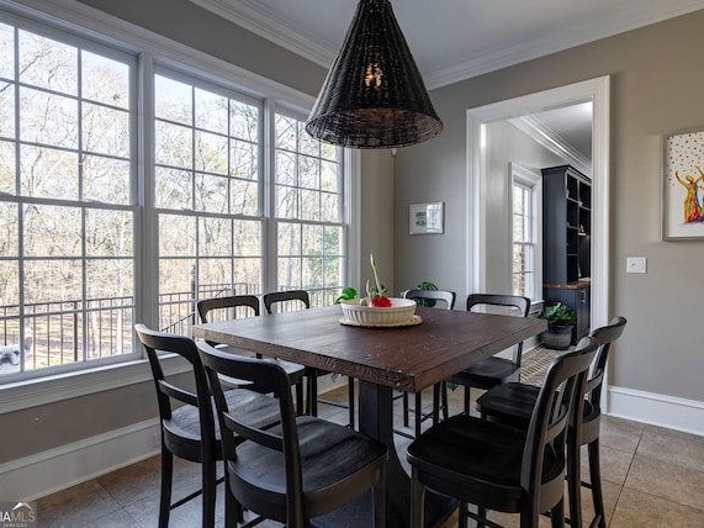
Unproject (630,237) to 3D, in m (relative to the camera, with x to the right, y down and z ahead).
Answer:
(2.11, -0.20, 3.05)

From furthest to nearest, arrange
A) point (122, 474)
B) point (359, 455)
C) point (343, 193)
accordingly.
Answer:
point (343, 193) → point (122, 474) → point (359, 455)

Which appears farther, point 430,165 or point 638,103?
point 430,165

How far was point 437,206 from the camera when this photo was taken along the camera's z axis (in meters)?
4.03

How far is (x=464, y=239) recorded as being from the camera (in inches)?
152

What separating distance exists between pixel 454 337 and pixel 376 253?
2641 millimetres

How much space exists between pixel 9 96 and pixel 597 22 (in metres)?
3.90

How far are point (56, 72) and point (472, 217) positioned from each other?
324cm

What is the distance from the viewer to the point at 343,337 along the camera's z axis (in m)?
1.61

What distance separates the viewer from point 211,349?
3.75ft

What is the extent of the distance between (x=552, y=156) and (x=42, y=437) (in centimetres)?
653

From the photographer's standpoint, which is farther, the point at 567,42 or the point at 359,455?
the point at 567,42

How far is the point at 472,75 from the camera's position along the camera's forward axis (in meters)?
3.80

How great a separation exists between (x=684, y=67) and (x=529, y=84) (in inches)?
41.4

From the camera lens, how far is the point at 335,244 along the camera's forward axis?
3852 millimetres

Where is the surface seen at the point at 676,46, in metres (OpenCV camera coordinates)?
(2.29, -1.54, 2.86)

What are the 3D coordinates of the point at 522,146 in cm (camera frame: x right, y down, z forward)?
(213, -148, 506)

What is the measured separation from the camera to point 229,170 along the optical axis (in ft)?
9.80

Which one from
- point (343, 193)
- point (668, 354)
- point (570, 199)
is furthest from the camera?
point (570, 199)

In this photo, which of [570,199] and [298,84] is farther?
[570,199]

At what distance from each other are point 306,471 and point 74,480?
5.85ft

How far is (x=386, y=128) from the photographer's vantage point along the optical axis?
2.11 metres

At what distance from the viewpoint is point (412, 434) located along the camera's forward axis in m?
2.72
